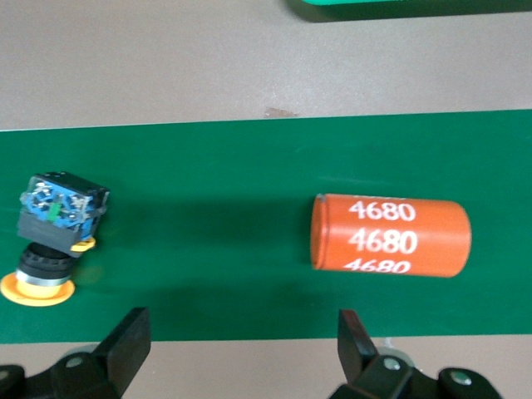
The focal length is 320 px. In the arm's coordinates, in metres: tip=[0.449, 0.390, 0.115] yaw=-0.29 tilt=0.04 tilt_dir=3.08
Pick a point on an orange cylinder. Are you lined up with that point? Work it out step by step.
Orange cylinder: at (370, 234)
Spot straight below the gripper: (254, 281)
Offset right in the picture ≈ 0.065 m
Offset up in the picture ≈ 0.040 m
Picture right, in the arm's axes = (cos(yaw), sin(yaw)) = (cos(-0.29), sin(-0.29)) = (0.958, -0.286)
Picture up, in the arm's axes = (-sin(yaw), cos(yaw)) = (0.286, 0.958)
Move = offset right * picture right + offset up * picture up = 0.065 * (0.958, -0.286) + 0.040 * (0.286, 0.958) = (0.074, 0.020) m
New position = tip + move = (0.449, 0.390) + (0.074, 0.020) = (0.523, 0.410) m
Distance to move = sqrt(0.074^2 + 0.020^2) = 0.077 m
Lined up (within 0.02 m)? 0.077 >= 0.02, so no
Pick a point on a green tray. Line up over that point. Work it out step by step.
Green tray: at (204, 230)
Spot straight below the gripper: (254, 281)
Offset right in the picture ≈ -0.032 m
Offset up in the picture ≈ 0.035 m
Picture right, in the arm's axes = (cos(yaw), sin(yaw)) = (cos(-0.29), sin(-0.29)) = (0.958, -0.286)
Picture up, in the arm's axes = (-sin(yaw), cos(yaw)) = (0.286, 0.958)
Move = offset right * picture right + offset up * picture up = -0.032 * (0.958, -0.286) + 0.035 * (0.286, 0.958) = (-0.021, 0.043) m
New position = tip + move = (0.449, 0.390) + (-0.021, 0.043) = (0.428, 0.433) m
Distance to move = sqrt((-0.021)^2 + 0.043^2) = 0.048 m
Lined up already (within 0.02 m)? 0.048 >= 0.02, so no
